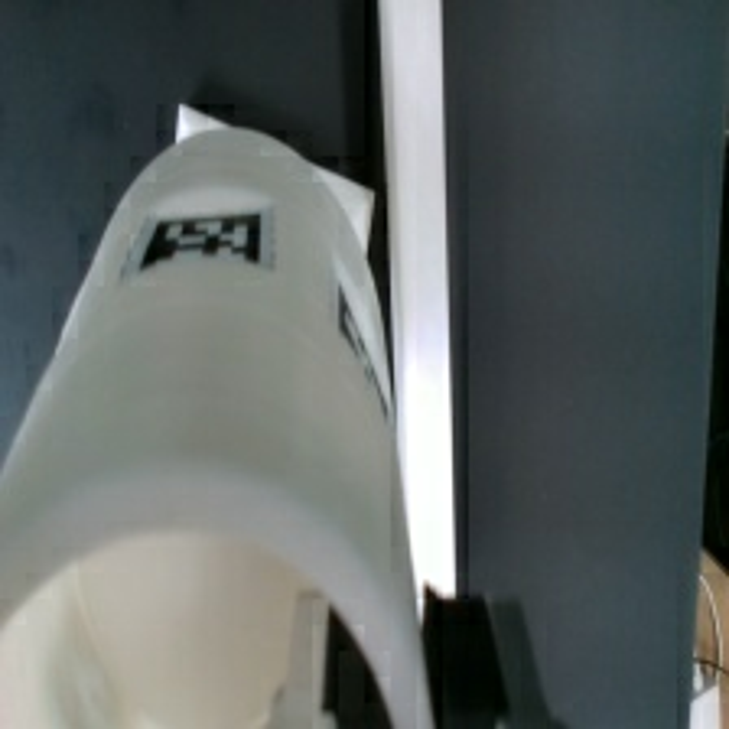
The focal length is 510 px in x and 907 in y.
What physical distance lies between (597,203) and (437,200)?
0.094 meters

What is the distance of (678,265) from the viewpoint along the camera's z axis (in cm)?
26.6

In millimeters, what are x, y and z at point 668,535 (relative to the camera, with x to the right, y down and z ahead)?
(165, 55, 285)

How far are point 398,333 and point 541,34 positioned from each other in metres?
0.106

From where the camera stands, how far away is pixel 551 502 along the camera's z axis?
27.4cm

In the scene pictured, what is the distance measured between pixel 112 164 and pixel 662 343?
0.273 m

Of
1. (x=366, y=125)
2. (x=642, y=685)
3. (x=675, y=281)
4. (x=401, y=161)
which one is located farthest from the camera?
(x=642, y=685)

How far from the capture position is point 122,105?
0.224 metres

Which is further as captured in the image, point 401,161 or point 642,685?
point 642,685

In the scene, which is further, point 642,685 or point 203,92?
point 642,685

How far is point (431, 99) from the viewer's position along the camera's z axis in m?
0.209

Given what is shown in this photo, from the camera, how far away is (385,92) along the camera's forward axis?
22.4 cm

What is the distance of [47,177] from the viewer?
22.4 centimetres

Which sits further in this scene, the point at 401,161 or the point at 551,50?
the point at 551,50

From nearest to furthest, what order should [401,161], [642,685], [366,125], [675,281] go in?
[401,161] → [366,125] → [675,281] → [642,685]

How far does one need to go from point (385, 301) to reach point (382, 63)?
6.1cm

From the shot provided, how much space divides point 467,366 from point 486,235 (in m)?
0.037

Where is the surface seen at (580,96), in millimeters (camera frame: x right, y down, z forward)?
(102, -71, 248)

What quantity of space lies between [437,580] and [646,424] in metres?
0.127

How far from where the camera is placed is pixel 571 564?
0.280 metres

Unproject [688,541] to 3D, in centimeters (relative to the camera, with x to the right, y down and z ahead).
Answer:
(17.8, 5.8, 28.8)

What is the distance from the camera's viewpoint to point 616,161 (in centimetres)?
25.4

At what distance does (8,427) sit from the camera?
0.235 meters
